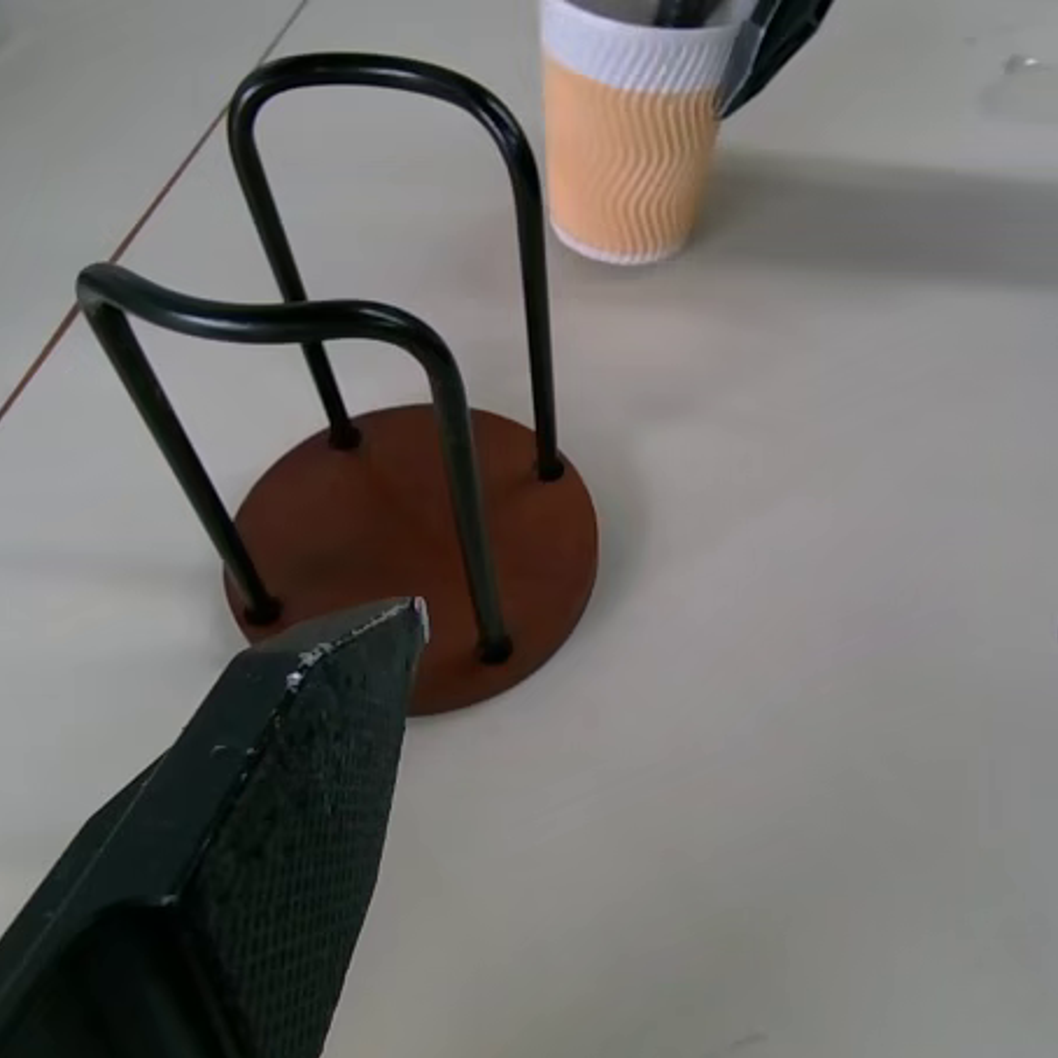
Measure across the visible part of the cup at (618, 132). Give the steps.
Real size ≈ 5.4 cm
Edges: (546, 132), (716, 132)
Size in the image = 716 − 546 = 170 px
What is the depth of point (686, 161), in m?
0.29
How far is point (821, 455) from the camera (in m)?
0.28
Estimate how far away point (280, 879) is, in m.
0.07
